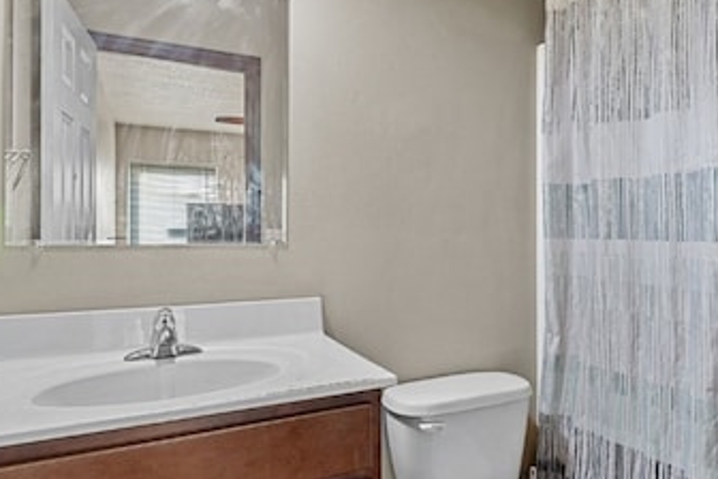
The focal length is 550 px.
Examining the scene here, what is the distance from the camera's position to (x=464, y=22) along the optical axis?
1.88m

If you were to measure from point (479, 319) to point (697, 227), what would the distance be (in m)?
0.80

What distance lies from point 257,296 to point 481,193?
2.76 feet

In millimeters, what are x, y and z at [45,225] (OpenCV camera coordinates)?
(-723, -34, 1459)

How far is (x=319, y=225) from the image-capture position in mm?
1689

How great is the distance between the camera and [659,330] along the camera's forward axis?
146 centimetres

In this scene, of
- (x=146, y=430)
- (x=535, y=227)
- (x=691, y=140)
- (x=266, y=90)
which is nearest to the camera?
(x=146, y=430)

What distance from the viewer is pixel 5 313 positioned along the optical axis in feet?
4.69

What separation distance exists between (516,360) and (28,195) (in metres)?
1.54

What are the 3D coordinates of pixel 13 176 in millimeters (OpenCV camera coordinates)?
(-784, -149, 1445)

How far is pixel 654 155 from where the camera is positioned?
4.83 ft

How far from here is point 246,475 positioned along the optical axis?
1.06m

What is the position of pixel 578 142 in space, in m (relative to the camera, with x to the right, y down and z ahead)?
(0.75, -0.33, 1.76)

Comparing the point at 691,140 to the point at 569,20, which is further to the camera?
the point at 569,20

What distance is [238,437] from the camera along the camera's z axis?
1057 millimetres

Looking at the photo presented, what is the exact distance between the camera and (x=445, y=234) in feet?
6.09

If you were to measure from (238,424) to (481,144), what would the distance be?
4.19 ft

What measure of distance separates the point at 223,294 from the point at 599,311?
3.76ft

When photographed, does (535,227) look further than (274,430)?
Yes

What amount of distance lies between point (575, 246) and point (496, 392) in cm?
58

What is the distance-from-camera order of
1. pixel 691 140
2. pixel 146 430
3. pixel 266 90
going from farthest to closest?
pixel 266 90
pixel 691 140
pixel 146 430

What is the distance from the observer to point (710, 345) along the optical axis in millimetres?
1297

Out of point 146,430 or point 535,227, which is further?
point 535,227
